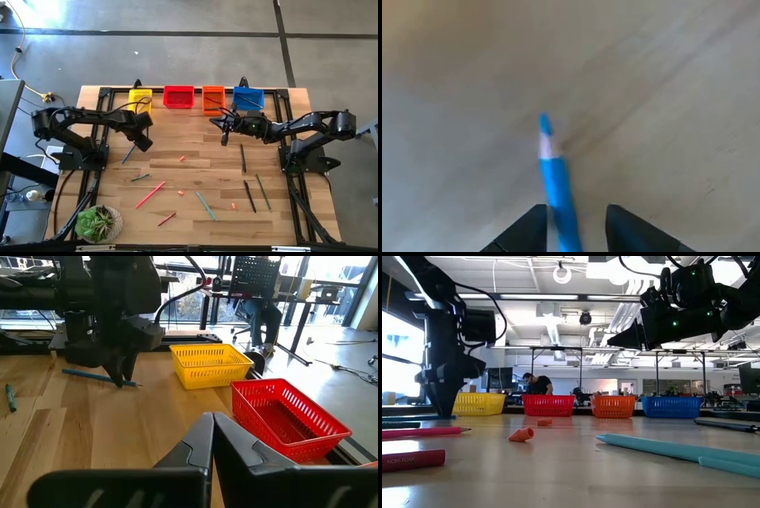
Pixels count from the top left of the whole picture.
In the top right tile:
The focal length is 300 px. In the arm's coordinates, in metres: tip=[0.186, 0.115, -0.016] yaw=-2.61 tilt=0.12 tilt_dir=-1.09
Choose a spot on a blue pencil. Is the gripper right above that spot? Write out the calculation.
Blue pencil: at (554, 170)
Spot straight below the gripper: (581, 220)
Error right in the picture: about -0.009 m
Error up in the picture: about 0.019 m
Picture right, in the arm's axes = (cos(yaw), sin(yaw)) = (cos(-2.61), sin(-2.61)) = (-0.862, -0.507)
Picture up, in the arm's axes = (-sin(yaw), cos(yaw)) = (0.507, -0.862)
Move = error right * picture right + error up * picture up = -0.009 * (-0.862, -0.507) + 0.019 * (0.507, -0.862) = (0.017, -0.012) m
New position = tip + move = (0.186, 0.115) + (0.017, -0.012) = (0.203, 0.103) m
Length of the move = sqrt(0.017^2 + (-0.012)^2) = 0.021 m
Lined up (within 0.02 m)? 0.021 >= 0.02, so no
